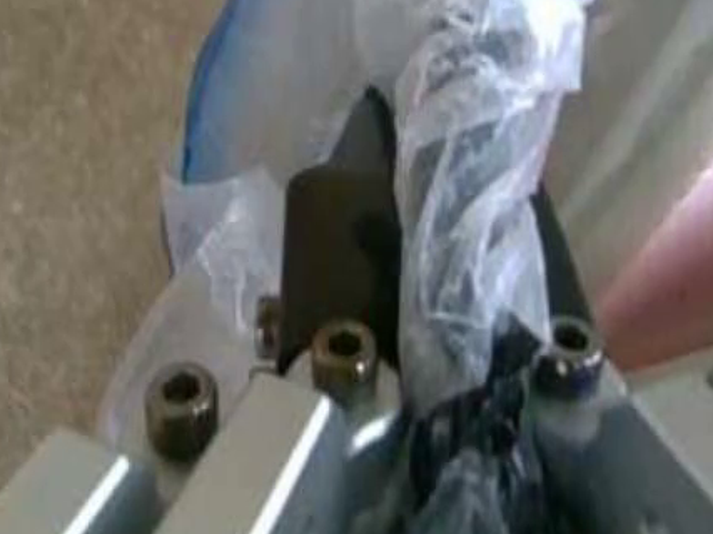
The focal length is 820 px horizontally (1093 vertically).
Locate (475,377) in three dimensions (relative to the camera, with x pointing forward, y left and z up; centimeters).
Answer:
(9.9, -1.4, -1.0)

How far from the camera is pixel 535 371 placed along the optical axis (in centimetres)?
9.8

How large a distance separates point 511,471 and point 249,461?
0.111 ft

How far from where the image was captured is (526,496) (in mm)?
100

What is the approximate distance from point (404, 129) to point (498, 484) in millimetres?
34

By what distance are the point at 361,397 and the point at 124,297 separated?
1.087 feet

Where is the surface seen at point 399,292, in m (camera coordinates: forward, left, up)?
(0.106, -0.005, -0.002)

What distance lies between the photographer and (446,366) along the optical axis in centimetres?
10.0

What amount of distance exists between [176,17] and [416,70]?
37.7cm

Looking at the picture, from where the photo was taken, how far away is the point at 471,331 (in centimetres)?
9.9

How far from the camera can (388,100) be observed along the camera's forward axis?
4.59 inches

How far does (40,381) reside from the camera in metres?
0.385

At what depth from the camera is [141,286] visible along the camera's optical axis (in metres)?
0.412

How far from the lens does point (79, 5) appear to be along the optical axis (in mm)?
431

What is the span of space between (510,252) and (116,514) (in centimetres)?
5.1

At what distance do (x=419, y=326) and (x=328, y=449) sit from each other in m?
0.018

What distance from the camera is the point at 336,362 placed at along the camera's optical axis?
0.097 meters

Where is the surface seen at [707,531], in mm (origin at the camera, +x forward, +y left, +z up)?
(78, -32, -18)
